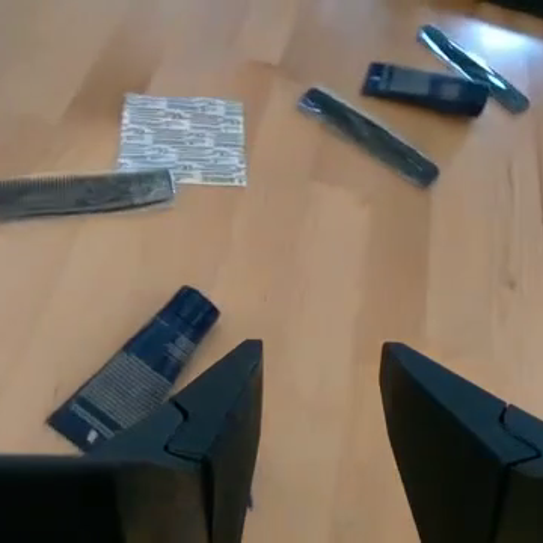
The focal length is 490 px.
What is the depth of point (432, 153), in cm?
40.1
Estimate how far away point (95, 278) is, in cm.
30.0
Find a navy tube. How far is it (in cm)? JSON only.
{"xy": [139, 370], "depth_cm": 26.1}
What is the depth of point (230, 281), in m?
0.32
